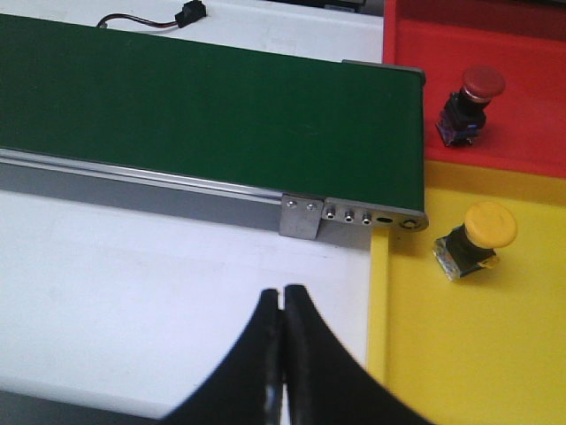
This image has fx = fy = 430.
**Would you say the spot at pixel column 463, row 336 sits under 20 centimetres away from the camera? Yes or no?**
No

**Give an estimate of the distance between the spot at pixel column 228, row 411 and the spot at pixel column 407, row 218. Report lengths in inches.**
Roughly 11.5 inches

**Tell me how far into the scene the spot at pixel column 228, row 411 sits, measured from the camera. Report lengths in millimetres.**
Roughly 63 millimetres

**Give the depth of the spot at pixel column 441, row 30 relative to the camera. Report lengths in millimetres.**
Roughly 544 millimetres

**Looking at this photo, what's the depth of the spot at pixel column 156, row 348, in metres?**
Roughly 0.343 metres

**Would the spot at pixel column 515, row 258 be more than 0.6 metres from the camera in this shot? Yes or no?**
No

